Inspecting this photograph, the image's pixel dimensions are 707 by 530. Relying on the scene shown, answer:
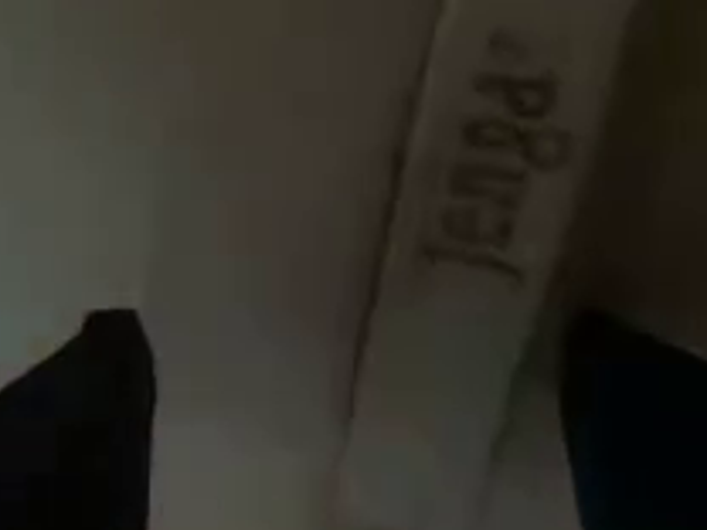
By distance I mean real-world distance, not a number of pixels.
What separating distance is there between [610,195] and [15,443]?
0.068m

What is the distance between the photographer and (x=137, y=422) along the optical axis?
9.2cm

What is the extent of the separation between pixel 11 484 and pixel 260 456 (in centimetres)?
8.1

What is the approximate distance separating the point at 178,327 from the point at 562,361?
4.7 centimetres

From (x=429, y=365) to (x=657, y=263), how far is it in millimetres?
28

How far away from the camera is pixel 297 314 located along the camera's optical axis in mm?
134

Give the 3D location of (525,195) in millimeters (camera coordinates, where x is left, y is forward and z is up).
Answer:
(-17, 115, 7)

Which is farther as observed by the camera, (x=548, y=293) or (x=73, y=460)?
(x=548, y=293)

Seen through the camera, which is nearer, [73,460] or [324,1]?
[73,460]

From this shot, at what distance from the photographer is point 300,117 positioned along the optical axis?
4.70 inches

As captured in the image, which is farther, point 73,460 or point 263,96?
point 263,96

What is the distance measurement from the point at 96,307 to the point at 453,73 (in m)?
0.058

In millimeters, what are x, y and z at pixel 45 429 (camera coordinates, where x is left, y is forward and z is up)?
(21, 76, -11)

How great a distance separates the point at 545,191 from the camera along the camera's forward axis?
114mm

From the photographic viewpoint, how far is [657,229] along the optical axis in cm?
11.8

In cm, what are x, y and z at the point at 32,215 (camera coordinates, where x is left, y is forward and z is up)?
(4.0, 13.4, 0.6)

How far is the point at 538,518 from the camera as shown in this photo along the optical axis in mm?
138

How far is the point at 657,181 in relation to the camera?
0.115 metres

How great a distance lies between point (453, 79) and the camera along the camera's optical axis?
110mm

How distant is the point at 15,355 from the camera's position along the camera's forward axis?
0.481 feet
